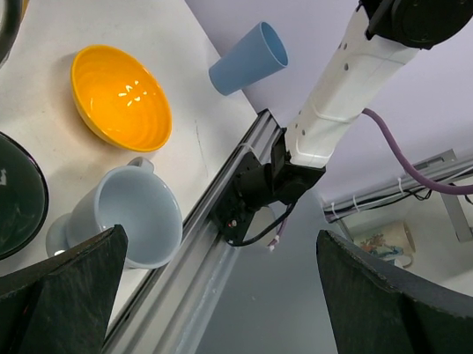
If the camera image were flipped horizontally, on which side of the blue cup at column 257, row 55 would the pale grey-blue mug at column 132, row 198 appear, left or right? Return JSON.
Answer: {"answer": "right"}
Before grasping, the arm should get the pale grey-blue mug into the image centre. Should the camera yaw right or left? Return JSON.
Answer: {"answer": "left"}
